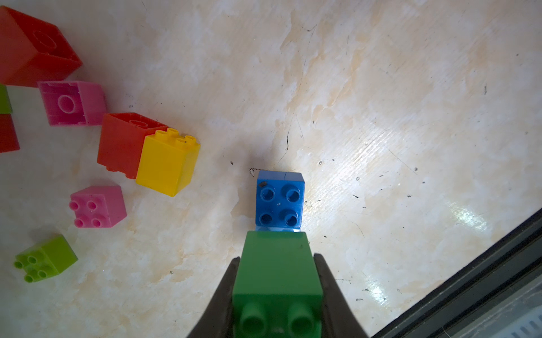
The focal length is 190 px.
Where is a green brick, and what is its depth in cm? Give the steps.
Position in the image: (277, 296)
Edge pixels: (234, 284), (320, 284)
Size in pixels = 320 - 234 = 86 px
Physical size ≈ 3.2 cm
Depth = focal length · physical size / size in pixels = 190 · 3.2 / 86 = 7.1 cm
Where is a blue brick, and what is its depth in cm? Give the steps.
Position in the image: (281, 187)
Edge pixels: (256, 200), (303, 203)
Size in pixels = √((303 - 256)² + (203 - 200)²) = 47 px
Physical size ≈ 3.1 cm
Depth = focal length · physical size / size in pixels = 190 · 3.1 / 47 = 12.5 cm
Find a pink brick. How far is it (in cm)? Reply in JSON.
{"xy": [96, 203], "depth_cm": 16.7}
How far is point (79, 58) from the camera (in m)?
0.159
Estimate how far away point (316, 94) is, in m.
0.164
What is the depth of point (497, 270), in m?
0.202
